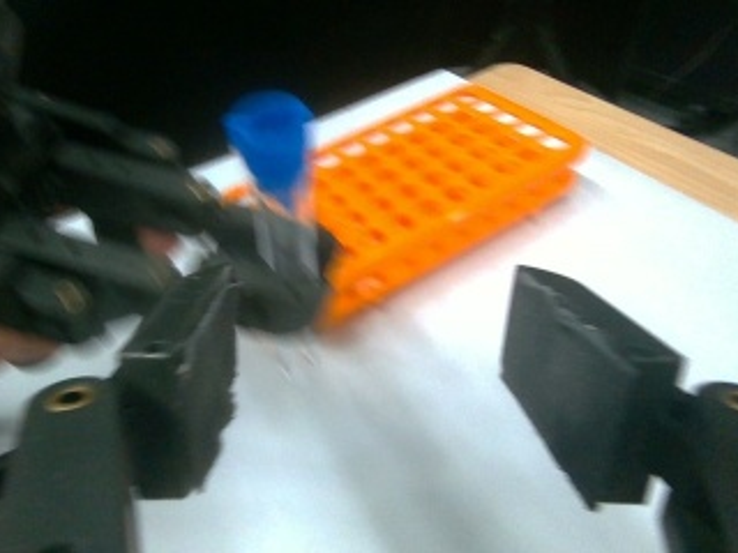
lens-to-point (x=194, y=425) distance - 3 inches
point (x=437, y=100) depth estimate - 16 inches
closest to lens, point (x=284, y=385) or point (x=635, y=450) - Point (x=635, y=450)
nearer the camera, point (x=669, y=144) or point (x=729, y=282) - Point (x=729, y=282)
